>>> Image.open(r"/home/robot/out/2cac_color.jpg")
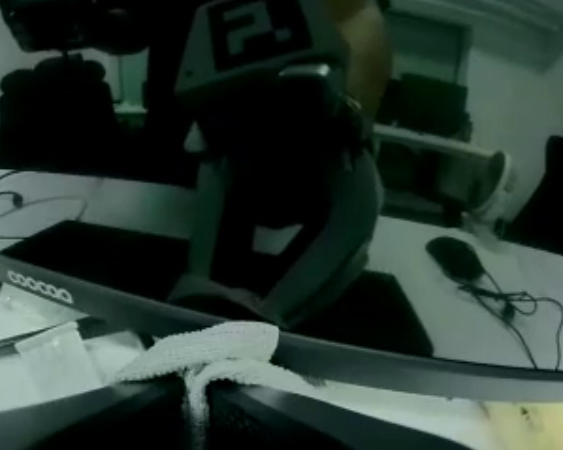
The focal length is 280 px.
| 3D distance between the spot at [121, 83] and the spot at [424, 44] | 2.83 meters |
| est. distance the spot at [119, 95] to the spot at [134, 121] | 0.37 meters |
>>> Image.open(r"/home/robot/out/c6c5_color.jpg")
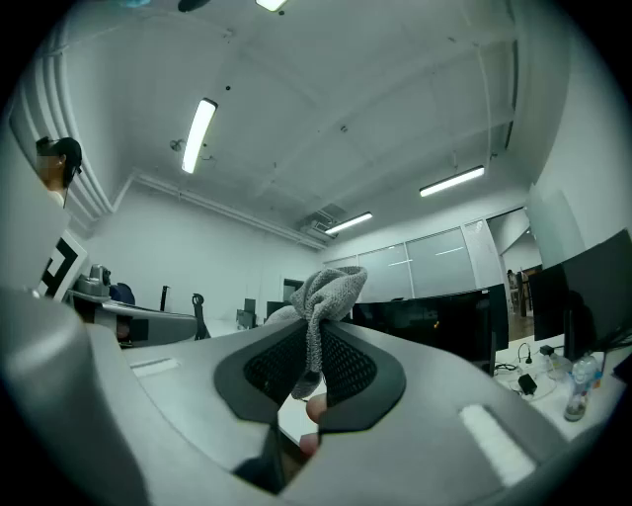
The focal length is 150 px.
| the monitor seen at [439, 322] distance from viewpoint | 0.45 meters |
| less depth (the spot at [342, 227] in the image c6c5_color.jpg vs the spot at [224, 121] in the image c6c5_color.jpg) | the spot at [224, 121] in the image c6c5_color.jpg |
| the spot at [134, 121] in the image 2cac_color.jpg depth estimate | 2.46 meters |
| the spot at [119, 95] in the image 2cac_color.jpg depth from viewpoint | 2.45 meters |
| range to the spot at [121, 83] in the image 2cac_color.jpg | 2.40 meters |
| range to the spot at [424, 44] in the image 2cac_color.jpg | 2.27 meters |
